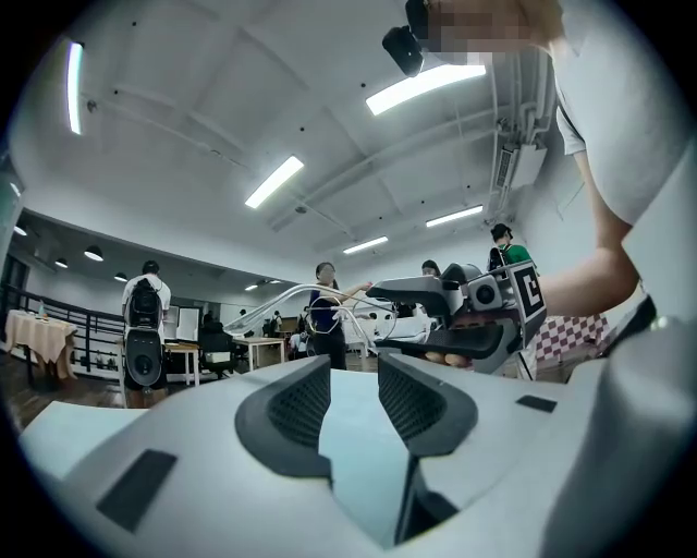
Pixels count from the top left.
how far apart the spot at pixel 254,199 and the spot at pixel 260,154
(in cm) ~86.6 centimetres.
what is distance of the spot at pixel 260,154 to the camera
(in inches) ~83.7 inches.
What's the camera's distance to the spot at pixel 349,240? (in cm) ~466.3 centimetres.
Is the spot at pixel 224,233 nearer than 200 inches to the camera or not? Yes.
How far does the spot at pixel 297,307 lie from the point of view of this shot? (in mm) ~5103 millimetres.
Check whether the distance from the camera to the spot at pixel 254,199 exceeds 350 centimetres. No.
